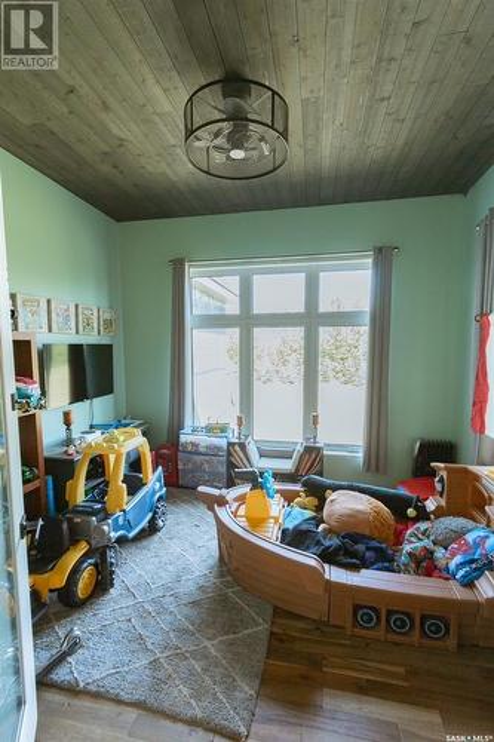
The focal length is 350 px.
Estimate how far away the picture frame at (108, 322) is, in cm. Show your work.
Endpoints: (107, 308), (107, 336)
Real size ~ 30.4 cm
Size in pixels = 336 - 308 = 28 px
Distance = focal length * real size / size in pixels = 350 * 30.4 / 28 = 380.0 cm
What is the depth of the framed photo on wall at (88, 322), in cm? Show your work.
Endpoints: (87, 304), (87, 336)
Real size ~ 30.7 cm
Size in pixels = 336 - 304 = 32 px
Distance = focal length * real size / size in pixels = 350 * 30.7 / 32 = 335.8 cm
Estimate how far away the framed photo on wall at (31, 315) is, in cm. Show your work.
Endpoints: (31, 295), (31, 332)
Real size ~ 29.3 cm
Size in pixels = 332 - 295 = 37 px
Distance = focal length * real size / size in pixels = 350 * 29.3 / 37 = 277.2 cm
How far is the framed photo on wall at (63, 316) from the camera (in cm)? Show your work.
Endpoints: (61, 300), (61, 334)
Real size ~ 30.2 cm
Size in pixels = 334 - 300 = 34 px
Distance = focal length * real size / size in pixels = 350 * 30.2 / 34 = 310.9 cm
